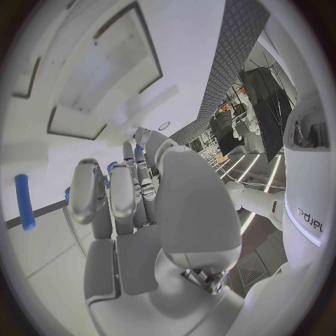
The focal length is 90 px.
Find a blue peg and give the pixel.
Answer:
[25, 201]

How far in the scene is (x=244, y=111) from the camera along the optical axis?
1363 millimetres

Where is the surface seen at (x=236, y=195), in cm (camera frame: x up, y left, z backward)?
(-10.6, -35.1, -38.2)

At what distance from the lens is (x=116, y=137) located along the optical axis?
10.9 cm

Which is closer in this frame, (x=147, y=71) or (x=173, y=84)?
(x=147, y=71)

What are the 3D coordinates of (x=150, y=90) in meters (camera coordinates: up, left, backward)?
(0.054, 0.013, -0.072)

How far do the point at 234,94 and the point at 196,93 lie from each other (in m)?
2.21

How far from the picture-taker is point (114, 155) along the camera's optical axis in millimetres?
152

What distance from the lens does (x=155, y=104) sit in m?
0.09

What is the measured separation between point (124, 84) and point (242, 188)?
532 millimetres

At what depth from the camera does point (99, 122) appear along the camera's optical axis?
0.183 feet

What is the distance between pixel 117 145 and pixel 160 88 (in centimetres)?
9.1

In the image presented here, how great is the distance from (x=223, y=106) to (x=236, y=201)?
1.36m

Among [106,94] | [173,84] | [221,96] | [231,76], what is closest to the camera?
[106,94]

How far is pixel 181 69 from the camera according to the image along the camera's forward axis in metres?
0.07

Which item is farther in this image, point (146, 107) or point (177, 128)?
point (177, 128)

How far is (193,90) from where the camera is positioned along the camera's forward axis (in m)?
0.11

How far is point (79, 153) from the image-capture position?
0.283 feet

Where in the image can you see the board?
[56,70]
